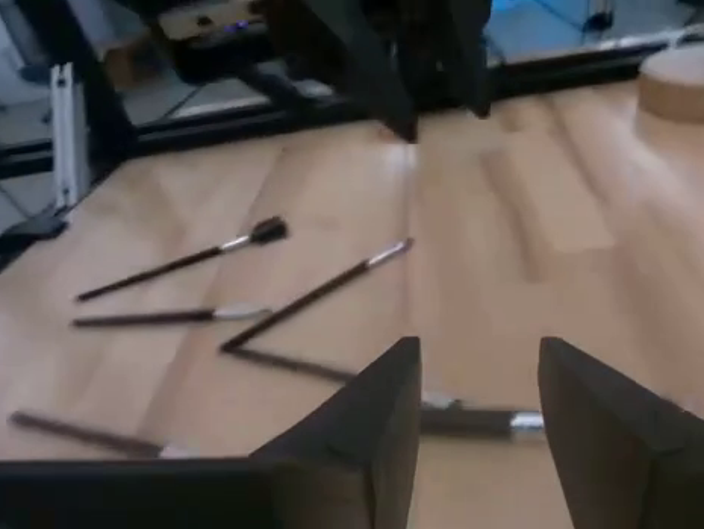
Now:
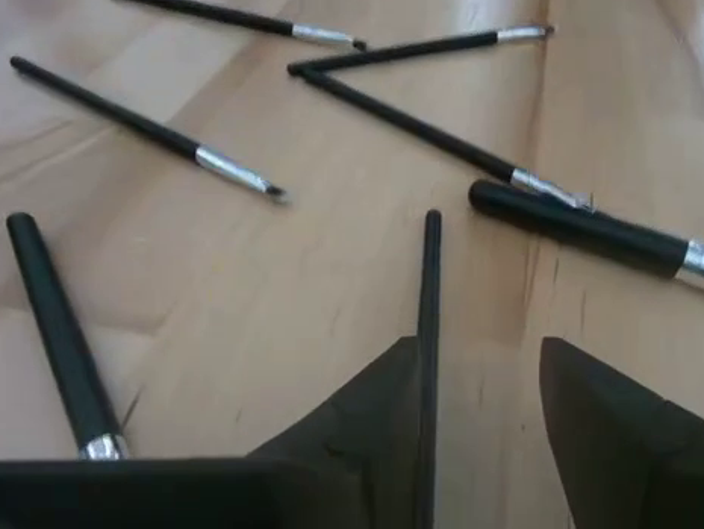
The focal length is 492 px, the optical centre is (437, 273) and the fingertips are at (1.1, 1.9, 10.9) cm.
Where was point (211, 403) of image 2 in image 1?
out of view
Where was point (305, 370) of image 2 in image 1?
out of view
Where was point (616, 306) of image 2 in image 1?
[478, 476]
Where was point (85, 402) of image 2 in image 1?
out of view
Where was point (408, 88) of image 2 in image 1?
[307, 333]
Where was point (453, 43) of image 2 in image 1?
[333, 282]
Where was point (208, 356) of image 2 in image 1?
out of view
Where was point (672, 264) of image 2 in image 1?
[507, 430]
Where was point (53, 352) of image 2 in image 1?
out of view
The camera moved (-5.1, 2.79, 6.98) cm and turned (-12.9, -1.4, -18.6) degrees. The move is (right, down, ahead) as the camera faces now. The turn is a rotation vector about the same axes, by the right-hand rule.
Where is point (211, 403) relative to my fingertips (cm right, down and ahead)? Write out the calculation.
In image 1: out of view, so can't triangulate
Estimated depth ~ 11.5 cm
Right of the camera = (x - centre x) * depth / focal length = (211 - 437) * 11.5 / 492 = -5.3 cm
Down from the camera = (y - centre y) * depth / focal length = (403 - 273) * 11.5 / 492 = 3.0 cm
From the fingertips = (right, down, depth) - fingertips = (-5.3, 3.0, 11.5) - (1.1, 1.9, 10.9) = (-6.4, 1.1, 0.6) cm
Is that point where the fingertips would close? no
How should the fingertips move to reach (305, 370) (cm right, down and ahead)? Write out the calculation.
In image 1: out of view, so can't triangulate
Estimated depth ~ 12.2 cm
Right of the camera = (x - centre x) * depth / focal length = (305 - 437) * 12.2 / 492 = -3.3 cm
Down from the camera = (y - centre y) * depth / focal length = (370 - 273) * 12.2 / 492 = 2.4 cm
From the fingertips = (right, down, depth) - fingertips = (-3.3, 2.4, 12.2) - (1.1, 1.9, 10.9) = (-4.4, 0.5, 1.3) cm
Is that point where the fingertips would close? maybe
